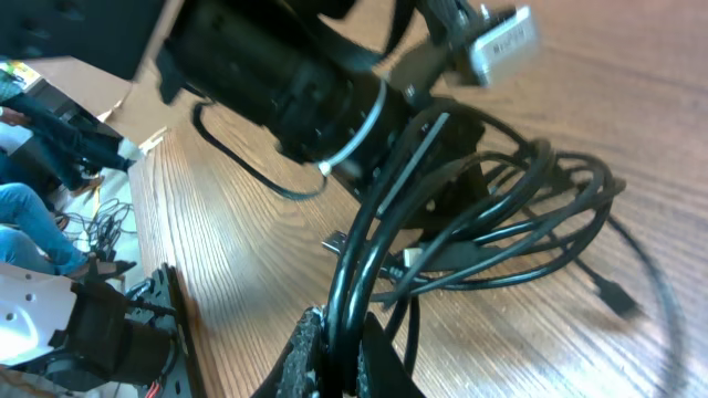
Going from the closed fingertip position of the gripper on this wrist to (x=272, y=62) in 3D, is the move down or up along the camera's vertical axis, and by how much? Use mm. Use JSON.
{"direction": "up", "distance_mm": 91}

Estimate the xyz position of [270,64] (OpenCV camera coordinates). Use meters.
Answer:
(-0.034, -0.056, 0.150)

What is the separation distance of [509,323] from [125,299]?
0.379 metres

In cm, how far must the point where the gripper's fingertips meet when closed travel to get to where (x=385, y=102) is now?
11.4

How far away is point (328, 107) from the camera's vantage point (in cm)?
16.2

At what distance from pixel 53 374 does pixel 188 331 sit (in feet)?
0.480

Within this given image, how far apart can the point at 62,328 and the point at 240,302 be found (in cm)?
18.3

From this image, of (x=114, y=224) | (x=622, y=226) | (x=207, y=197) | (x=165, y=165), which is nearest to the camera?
(x=622, y=226)

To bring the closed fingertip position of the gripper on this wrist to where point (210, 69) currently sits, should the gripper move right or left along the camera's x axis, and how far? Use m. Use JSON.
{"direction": "left", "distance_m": 0.058}

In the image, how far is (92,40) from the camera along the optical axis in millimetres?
121

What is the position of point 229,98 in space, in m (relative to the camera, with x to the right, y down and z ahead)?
(-0.054, -0.044, 0.159)

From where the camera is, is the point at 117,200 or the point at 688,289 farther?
the point at 117,200

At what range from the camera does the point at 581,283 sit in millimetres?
293

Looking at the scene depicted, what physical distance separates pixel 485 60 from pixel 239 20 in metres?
0.120

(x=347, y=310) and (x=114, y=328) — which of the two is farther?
(x=114, y=328)

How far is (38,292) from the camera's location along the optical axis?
29.5 cm

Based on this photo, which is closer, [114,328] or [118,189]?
[114,328]

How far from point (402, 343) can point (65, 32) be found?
1.039 feet

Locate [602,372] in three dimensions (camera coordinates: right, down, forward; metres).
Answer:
(0.182, 0.127, 0.258)

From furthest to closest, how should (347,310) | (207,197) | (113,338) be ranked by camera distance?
(207,197), (113,338), (347,310)

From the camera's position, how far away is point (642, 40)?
0.389m

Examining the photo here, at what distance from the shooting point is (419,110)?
187 mm

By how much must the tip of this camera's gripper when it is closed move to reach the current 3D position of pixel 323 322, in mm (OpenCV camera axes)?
(-6, -5, -10)

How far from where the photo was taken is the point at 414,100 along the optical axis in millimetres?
191

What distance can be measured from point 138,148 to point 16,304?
611mm

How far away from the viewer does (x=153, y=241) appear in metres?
0.612

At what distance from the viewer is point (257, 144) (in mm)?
626
